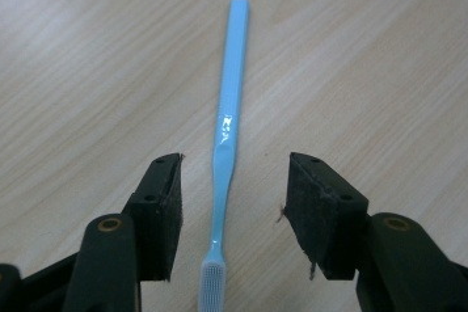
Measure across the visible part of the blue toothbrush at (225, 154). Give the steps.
Actual span ≈ 1.1 cm
Opposite edges: (214, 154), (235, 155)
Span in the image = √((235 − 214)² + (155 − 154)²) = 21 px
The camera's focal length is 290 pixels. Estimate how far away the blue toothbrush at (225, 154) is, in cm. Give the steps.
Distance = focal length × actual span / span in the image = 290 × 1.1 / 21 = 15.2 cm
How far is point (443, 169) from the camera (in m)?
0.14
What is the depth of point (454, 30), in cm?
16.6
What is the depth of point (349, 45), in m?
0.17
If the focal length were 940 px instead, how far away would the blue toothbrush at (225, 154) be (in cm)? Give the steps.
Distance = focal length × actual span / span in the image = 940 × 1.1 / 21 = 49.2 cm
